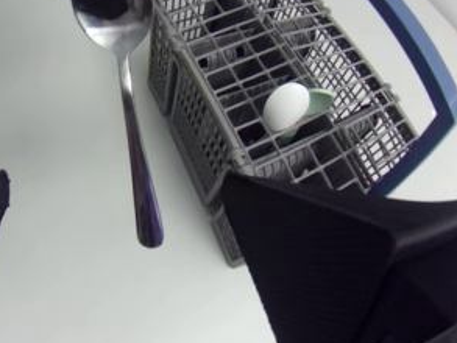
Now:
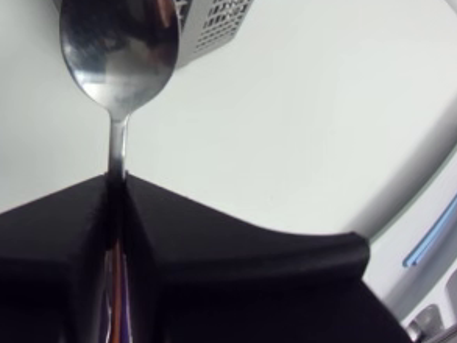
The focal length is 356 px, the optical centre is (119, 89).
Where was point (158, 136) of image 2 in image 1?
hidden
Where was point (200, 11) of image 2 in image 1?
hidden
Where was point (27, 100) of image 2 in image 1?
[159, 275]
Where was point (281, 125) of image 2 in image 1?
hidden
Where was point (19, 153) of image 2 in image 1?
[152, 328]
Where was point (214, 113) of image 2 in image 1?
hidden
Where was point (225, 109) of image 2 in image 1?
hidden
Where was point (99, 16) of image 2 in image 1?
moved
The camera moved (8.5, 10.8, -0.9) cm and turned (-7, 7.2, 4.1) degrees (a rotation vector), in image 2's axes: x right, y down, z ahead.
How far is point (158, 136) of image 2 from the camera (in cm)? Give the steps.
In image 1: hidden, so can't triangulate
Depth by eye ~ 28.0 cm
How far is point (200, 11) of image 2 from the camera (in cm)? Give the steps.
In image 1: hidden, so can't triangulate
Depth by eye ~ 23.6 cm
